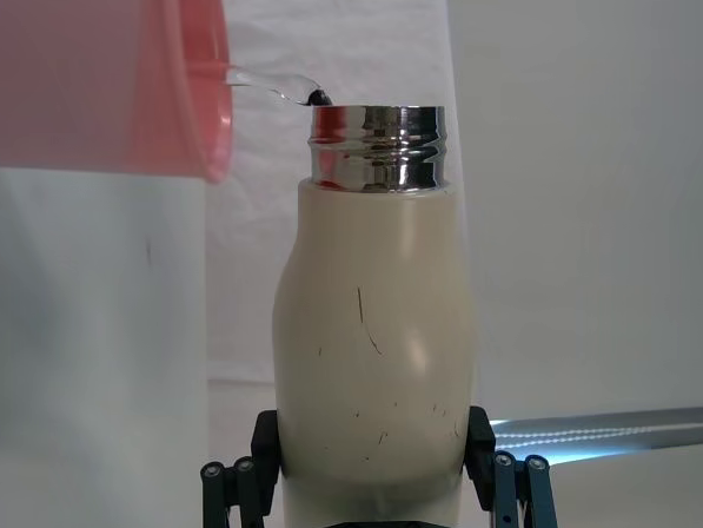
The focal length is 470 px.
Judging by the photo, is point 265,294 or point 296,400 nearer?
point 296,400

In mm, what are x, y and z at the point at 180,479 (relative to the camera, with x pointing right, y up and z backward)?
(-132, -166, -353)

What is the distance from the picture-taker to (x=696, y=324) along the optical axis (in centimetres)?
81.8

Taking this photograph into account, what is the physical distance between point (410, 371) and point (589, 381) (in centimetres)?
78.9

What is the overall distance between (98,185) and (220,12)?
0.445 ft

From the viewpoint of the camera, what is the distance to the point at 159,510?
0.302 meters

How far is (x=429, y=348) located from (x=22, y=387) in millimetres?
148

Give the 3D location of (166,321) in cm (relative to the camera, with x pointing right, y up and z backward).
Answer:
(-13.6, -4.2, -34.0)

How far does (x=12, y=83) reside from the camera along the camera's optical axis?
0.098 meters

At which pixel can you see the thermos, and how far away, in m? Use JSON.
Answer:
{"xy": [373, 361], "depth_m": 0.130}

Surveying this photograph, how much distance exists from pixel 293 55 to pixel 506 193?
446 millimetres

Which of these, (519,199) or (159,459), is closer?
(159,459)

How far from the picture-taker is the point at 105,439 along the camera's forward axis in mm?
230

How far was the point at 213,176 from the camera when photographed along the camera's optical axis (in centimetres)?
12.4

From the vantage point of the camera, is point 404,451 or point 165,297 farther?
point 165,297

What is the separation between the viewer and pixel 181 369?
372 millimetres

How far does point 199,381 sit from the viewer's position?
424mm

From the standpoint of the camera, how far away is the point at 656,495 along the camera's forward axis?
0.783m
